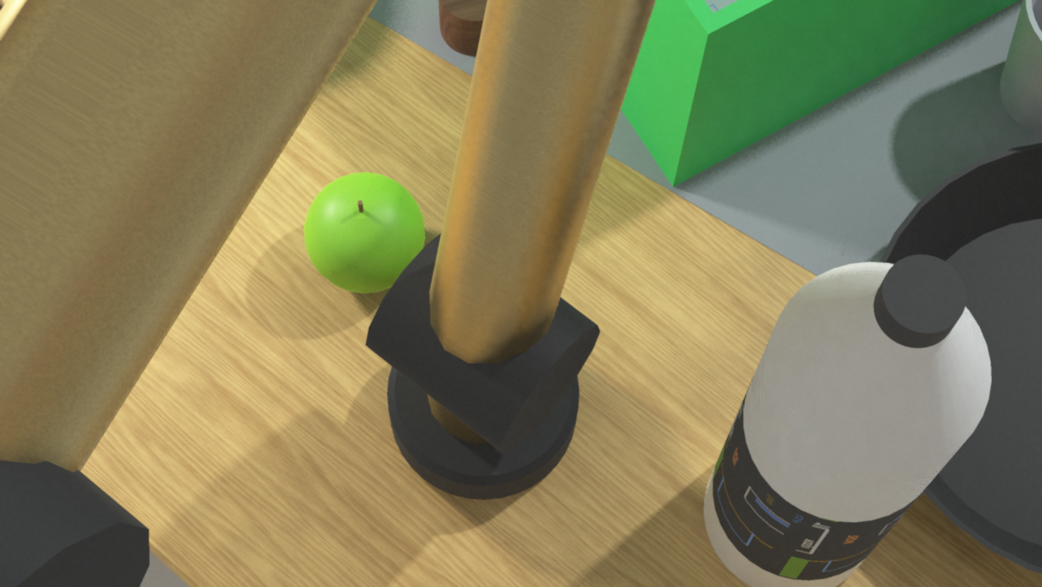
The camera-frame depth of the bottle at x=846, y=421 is 69.8 cm.
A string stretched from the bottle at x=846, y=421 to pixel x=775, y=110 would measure 32.7 cm.
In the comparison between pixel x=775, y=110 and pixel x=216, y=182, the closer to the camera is pixel x=216, y=182.
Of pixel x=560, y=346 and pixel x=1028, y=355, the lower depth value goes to pixel x=560, y=346.
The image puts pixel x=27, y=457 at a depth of 32.0 cm.
